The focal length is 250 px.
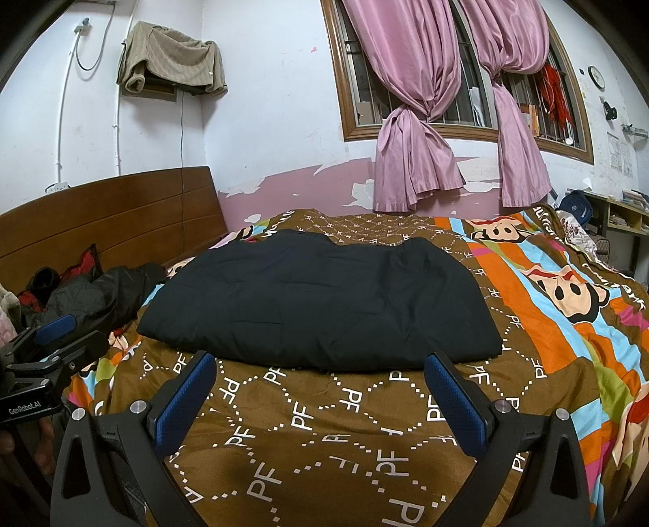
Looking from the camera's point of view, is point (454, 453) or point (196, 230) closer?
point (454, 453)

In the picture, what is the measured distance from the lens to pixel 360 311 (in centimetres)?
28.7

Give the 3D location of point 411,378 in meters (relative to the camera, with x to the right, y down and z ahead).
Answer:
(0.110, 0.118, 0.274)

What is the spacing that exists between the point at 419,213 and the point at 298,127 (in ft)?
2.743

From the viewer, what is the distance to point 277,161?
1.328 m

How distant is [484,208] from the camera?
3.739 feet

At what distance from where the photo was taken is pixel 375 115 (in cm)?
116.1

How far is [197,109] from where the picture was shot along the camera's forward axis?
1.206m

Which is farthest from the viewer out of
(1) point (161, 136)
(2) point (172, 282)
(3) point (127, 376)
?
(1) point (161, 136)

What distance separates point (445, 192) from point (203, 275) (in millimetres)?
1266

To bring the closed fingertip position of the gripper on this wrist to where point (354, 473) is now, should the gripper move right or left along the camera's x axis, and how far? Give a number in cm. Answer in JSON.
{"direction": "right", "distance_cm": 2.3}

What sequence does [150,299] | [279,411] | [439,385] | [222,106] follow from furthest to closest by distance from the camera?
1. [222,106]
2. [150,299]
3. [279,411]
4. [439,385]

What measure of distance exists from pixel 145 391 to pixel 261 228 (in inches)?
39.38

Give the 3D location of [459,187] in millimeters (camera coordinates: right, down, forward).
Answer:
(713, -485, 1085)

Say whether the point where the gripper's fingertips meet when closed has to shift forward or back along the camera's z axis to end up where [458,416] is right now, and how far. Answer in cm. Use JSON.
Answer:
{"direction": "back", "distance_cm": 5.8}

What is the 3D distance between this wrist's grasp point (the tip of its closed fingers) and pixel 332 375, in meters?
0.194

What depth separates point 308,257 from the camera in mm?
369

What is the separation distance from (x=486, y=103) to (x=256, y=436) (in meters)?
1.693

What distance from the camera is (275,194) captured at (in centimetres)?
141.6

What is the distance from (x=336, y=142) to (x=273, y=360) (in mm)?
1262

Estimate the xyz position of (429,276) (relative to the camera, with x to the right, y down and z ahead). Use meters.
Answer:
(0.161, -0.008, 0.347)

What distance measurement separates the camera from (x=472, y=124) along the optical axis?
1024 millimetres

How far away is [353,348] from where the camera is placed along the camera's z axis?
0.271 metres

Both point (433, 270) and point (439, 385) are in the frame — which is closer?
point (439, 385)

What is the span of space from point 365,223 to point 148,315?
3.276ft

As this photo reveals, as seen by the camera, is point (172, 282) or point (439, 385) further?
point (172, 282)

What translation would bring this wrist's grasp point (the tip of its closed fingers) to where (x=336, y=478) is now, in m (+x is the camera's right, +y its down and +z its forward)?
(0.010, 0.104, 0.008)
